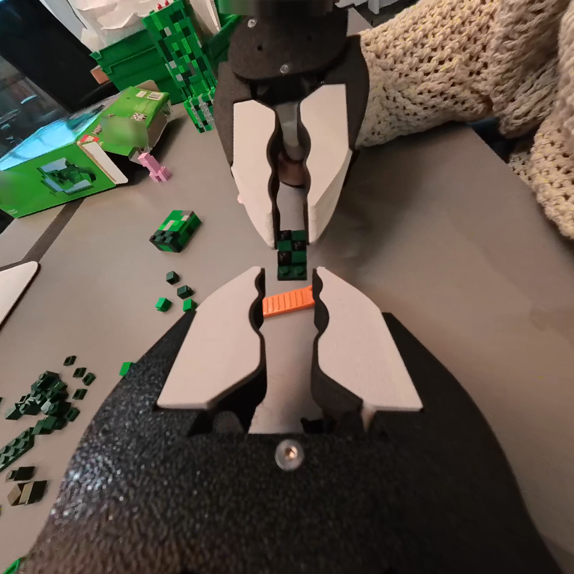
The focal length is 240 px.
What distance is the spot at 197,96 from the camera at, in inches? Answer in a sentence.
The distance from the camera to the spot at 197,96 is 15.8 inches.
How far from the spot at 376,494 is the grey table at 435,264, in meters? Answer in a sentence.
The vector from the grey table at 435,264 to the spot at 376,494 has a length of 0.161 meters.
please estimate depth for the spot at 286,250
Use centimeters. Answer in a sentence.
The spot at 286,250 has a depth from the camera of 13.8 centimeters.
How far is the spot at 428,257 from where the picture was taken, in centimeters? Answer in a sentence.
In camera coordinates, the spot at 428,257 has a depth of 17.2 centimeters.
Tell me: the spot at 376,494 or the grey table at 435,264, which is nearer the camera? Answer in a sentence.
The nearer to the camera, of the spot at 376,494 and the grey table at 435,264, is the spot at 376,494.
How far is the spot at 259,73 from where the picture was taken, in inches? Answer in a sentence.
The z-distance from the camera to the spot at 259,73 is 5.7 inches.
